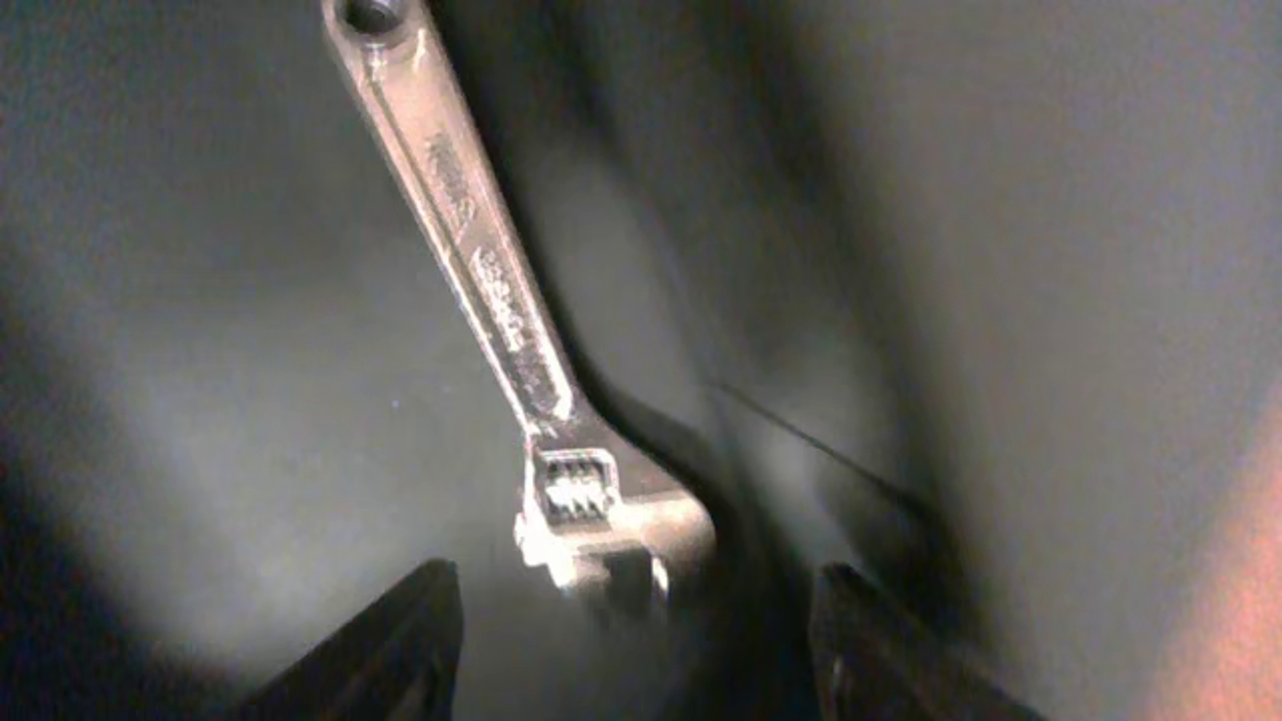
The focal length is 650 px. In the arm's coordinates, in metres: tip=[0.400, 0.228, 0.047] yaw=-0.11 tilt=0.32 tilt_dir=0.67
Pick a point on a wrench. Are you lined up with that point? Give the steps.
Wrench: at (607, 507)
Going straight down, the gripper lands at: (581, 468)
Gap right in the picture: about 0.006 m
Gap up in the picture: about -0.009 m
Picture right, in the arm's axes = (cos(yaw), sin(yaw)) = (cos(-0.11), sin(-0.11)) = (0.994, -0.110)
Picture up, in the arm's axes = (-sin(yaw), cos(yaw)) = (0.110, 0.994)
Move = gap right * picture right + gap up * picture up = 0.006 * (0.994, -0.110) + (-0.009) * (0.110, 0.994) = (0.005, -0.010) m
Goal = tip + move = (0.400, 0.228) + (0.005, -0.010) = (0.405, 0.218) m
Distance to move = sqrt(0.005^2 + (-0.010)^2) = 0.011 m
Lined up (within 0.02 m)? 0.011 < 0.02, so yes
